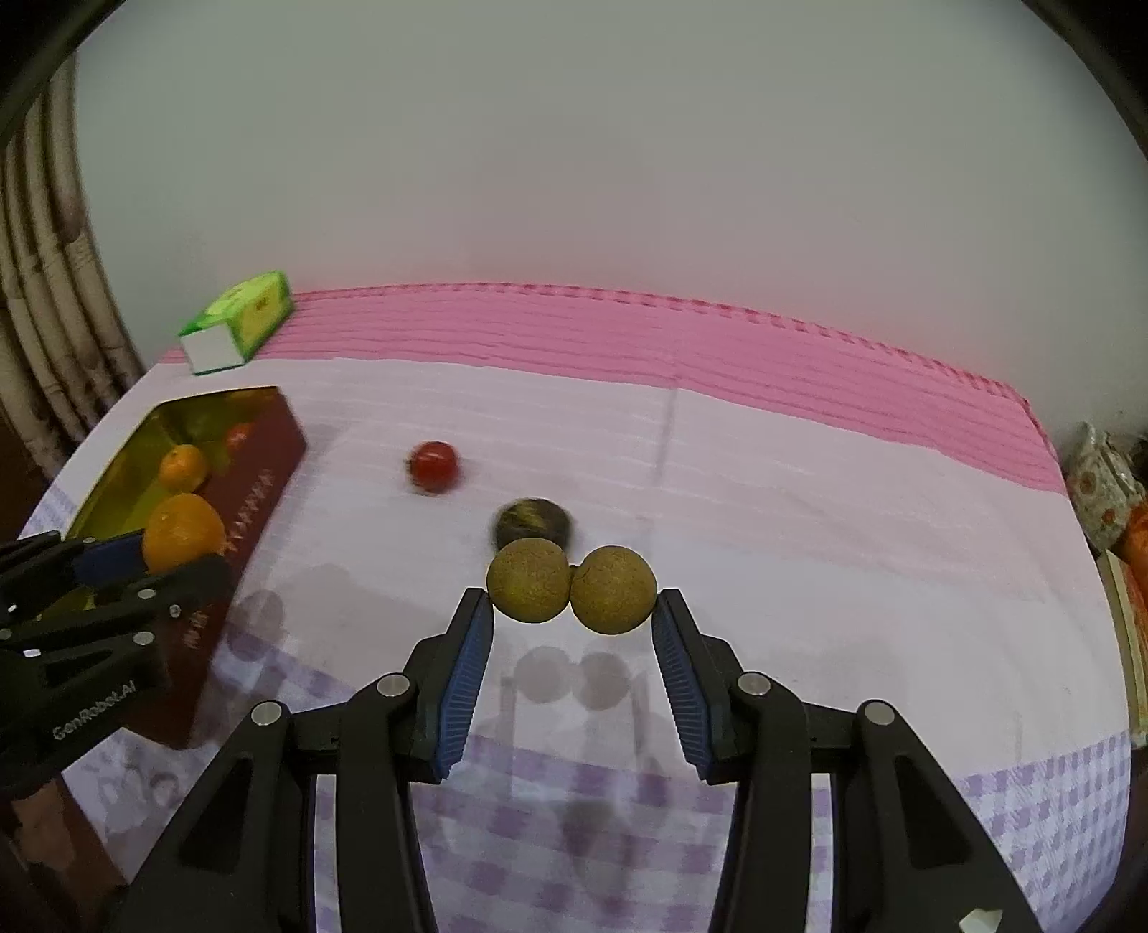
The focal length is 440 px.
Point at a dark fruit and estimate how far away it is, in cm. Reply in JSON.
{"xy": [528, 516], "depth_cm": 20.3}
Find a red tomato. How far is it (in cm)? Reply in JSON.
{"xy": [432, 464], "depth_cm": 23.5}
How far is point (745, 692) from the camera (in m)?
0.073
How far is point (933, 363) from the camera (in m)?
0.347
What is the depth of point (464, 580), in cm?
20.9
